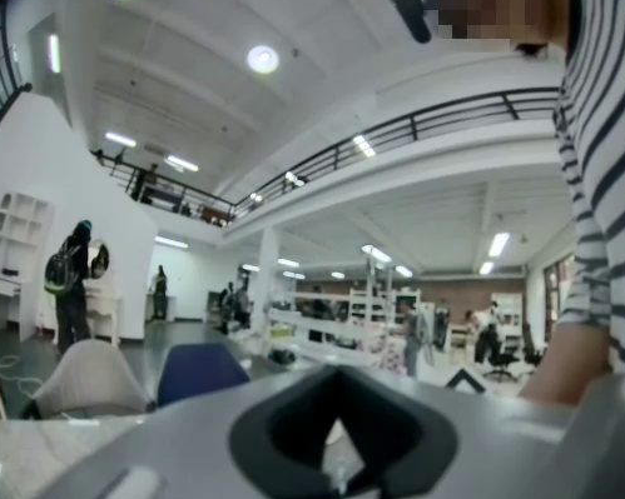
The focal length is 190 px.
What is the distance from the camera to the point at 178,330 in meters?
3.862

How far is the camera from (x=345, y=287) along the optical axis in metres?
7.596

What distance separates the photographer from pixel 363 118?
4509 mm

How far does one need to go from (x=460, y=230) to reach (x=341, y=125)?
13.721 ft

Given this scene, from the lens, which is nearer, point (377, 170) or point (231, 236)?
point (377, 170)

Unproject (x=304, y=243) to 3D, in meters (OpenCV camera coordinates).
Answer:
(-0.192, -0.161, 4.798)

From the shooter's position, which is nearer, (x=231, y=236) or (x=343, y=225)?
(x=343, y=225)

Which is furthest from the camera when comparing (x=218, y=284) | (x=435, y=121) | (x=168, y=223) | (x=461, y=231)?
(x=218, y=284)

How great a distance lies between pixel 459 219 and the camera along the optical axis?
2.624 meters

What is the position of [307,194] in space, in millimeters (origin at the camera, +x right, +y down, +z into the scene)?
(-82, -835, 2841)

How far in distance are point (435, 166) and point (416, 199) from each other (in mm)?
810

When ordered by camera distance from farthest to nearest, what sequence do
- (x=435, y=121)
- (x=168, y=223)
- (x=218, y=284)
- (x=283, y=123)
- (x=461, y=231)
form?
(x=218, y=284)
(x=283, y=123)
(x=168, y=223)
(x=461, y=231)
(x=435, y=121)

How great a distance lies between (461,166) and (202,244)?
251.34 inches

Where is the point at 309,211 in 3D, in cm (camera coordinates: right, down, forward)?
(-4.1, -55.8, 280.1)

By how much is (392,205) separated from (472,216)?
1.379 m

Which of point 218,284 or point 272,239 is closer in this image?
point 272,239

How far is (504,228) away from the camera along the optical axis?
2.382 meters

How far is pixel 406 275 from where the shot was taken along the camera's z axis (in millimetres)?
5916

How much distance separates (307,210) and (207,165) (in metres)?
6.423

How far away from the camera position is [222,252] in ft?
19.699

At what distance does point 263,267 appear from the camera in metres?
3.301

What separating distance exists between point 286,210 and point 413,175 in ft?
6.818

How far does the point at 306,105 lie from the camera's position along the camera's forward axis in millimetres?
4170
